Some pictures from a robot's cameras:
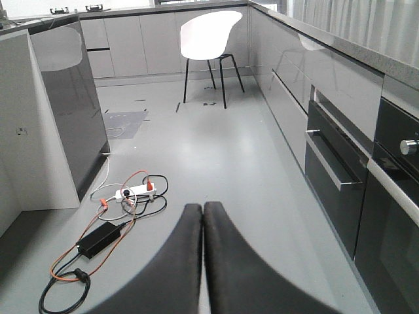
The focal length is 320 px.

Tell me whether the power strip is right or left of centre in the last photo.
left
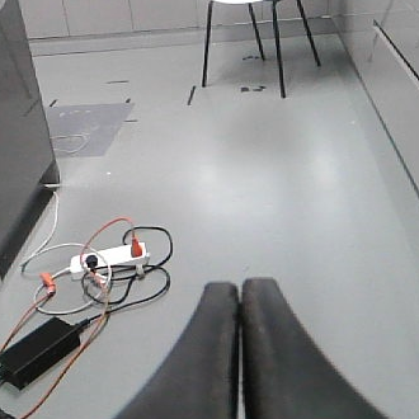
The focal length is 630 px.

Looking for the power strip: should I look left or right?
left
